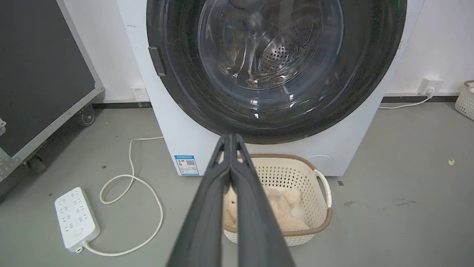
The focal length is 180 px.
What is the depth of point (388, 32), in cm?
31.4
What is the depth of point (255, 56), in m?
0.440
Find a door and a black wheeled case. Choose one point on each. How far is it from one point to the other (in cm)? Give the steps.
Door: at (370, 74), depth ≈ 36.0 cm
Black wheeled case: at (36, 74), depth ≈ 72.3 cm
Offset across the image ≈ 112.6 cm
Depth offset = 72.3 − 36.0 = 36.3 cm
Distance = √(offset across the image² + depth offset²) = √(112.6² + 36.3²) = 118.3 cm
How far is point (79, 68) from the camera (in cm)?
93.0
